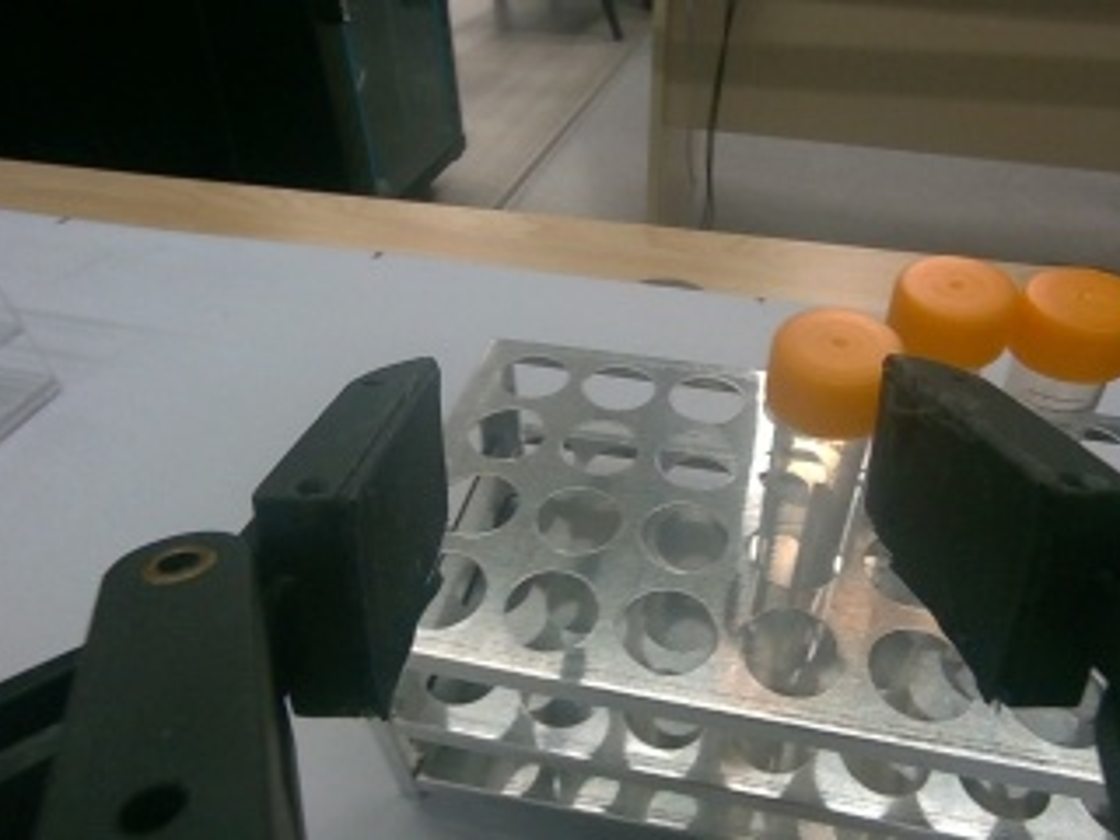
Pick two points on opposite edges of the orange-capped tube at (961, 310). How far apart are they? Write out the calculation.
Real size ≈ 2.0 cm
Edges: (893, 293), (1008, 323)
Apparent size = √((1008 − 893)² + (323 − 293)²) = 119 px
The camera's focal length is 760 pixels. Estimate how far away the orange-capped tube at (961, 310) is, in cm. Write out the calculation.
Distance from the camera = focal length × real size / apparent size = 760 × 2.0 / 119 = 12.8 cm
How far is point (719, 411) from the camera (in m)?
0.199
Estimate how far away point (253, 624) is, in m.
0.061
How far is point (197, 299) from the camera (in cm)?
37.3
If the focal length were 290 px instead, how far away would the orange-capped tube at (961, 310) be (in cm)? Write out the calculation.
Distance from the camera = focal length × real size / apparent size = 290 × 2.0 / 119 = 4.9 cm
